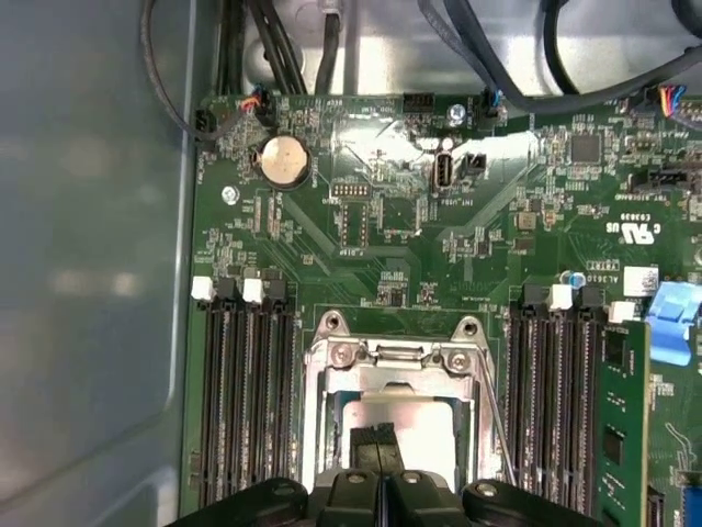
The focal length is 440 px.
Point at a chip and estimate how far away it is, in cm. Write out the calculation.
Location: (584, 145)
Edge pixels: (570, 149), (600, 149)
Size in the image = 600 − 570 = 30 px
Real size ≈ 1.2 cm
Distance from the camera = focal length × real size ÷ size in the image = 440 × 1.2 ÷ 30 = 17.6 cm
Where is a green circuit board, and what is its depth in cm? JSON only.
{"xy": [544, 203], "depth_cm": 17.5}
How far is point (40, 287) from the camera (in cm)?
11.0
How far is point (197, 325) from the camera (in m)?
0.183
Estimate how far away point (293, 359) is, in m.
0.180
